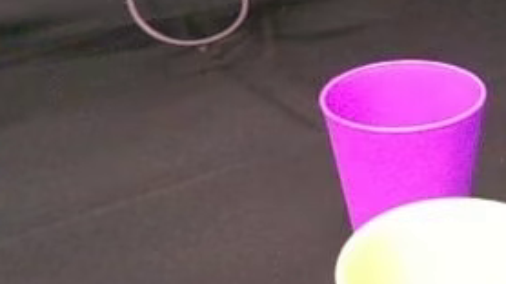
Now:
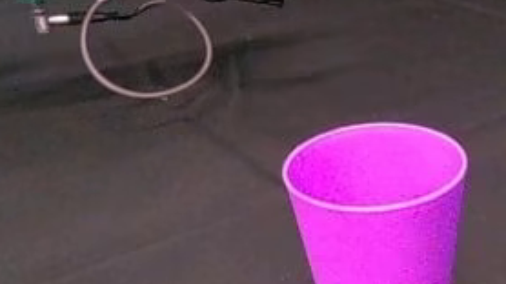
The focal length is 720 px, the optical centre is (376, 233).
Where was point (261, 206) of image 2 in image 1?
[294, 145]
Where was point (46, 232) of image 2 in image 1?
[96, 165]
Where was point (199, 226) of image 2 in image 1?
[237, 162]
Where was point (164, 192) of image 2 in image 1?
[204, 132]
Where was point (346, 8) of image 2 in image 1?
out of view
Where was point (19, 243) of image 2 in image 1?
[72, 174]
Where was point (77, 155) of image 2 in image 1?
[121, 99]
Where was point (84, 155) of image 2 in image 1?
[128, 99]
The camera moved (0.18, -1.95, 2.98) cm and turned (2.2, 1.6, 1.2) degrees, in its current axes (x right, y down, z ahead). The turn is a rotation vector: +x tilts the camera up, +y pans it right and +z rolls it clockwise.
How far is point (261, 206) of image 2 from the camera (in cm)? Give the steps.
In image 1: (294, 145)
Lens distortion: small
Corrected for the turn = (294, 145) rotated by (-2.2, -1.6, -1.2) degrees = (272, 175)
Parallax in y = 175 - 206 = -31 px
Pixels from centre = 175 - 233 = -58 px
Depth = (focal length * move down - pixels from centre * move ahead) / parallax = (720 * (-1.95) - (-58) * 2.98) / (-31) = (-1404 - (-172.84)) / (-31) = -1231.16 / (-31) = 39.7 cm
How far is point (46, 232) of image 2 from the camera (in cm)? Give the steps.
In image 1: (96, 165)
Lens distortion: small
Corrected for the turn = (96, 165) rotated by (-2.2, -1.6, -1.2) degrees = (72, 198)
Parallax in y = 198 - 232 = -34 px
Pixels from centre = 198 - 233 = -35 px
Depth = (focal length * move down - pixels from centre * move ahead) / parallax = (720 * (-1.95) - (-35) * 2.98) / (-34) = (-1404 - (-104.3)) / (-34) = -1299.7 / (-34) = 38.2 cm
